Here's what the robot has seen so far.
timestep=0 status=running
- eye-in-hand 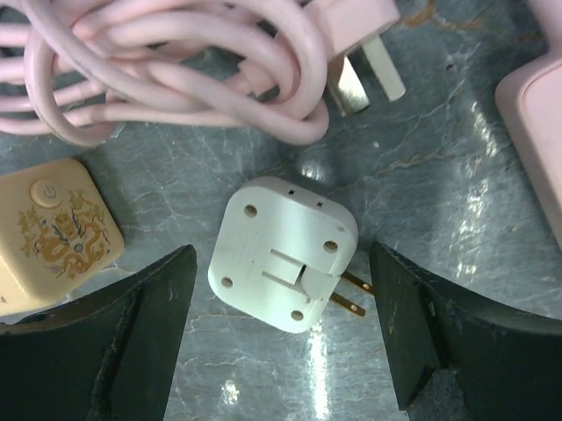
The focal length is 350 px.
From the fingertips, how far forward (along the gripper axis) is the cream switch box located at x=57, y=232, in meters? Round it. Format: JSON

{"answer_m": 0.01}

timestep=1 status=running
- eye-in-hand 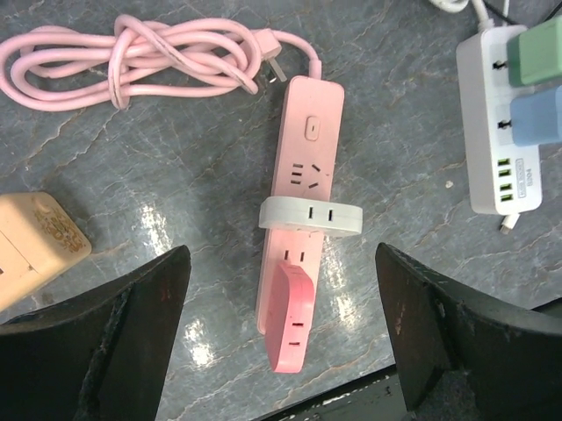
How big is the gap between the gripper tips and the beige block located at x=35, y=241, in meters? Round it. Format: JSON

{"answer_m": 0.16}

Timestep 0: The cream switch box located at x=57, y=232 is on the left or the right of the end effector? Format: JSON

{"answer": "left"}

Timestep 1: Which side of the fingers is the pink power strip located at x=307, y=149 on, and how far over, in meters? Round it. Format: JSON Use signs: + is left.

{"left_m": -0.02}

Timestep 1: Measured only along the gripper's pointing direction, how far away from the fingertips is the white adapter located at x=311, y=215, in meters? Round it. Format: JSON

{"answer_m": 0.05}

